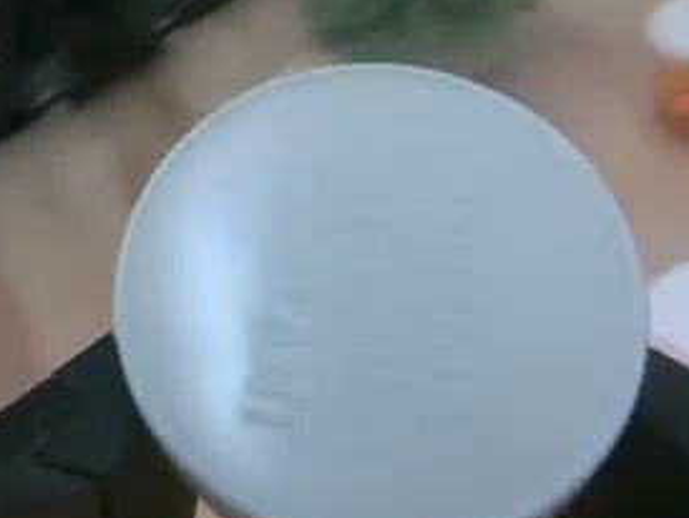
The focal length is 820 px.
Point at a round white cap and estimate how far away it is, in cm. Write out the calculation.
Pixel: (380, 292)
Edge pixels: (116, 315), (644, 315)
Size in pixels = 644 − 116 = 528 px
True size ≈ 4.6 cm
Distance from the camera = focal length × true size / size in pixels = 820 × 4.6 / 528 = 7.1 cm
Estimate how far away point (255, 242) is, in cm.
7.4
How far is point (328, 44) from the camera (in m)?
0.476
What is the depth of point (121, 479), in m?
0.064
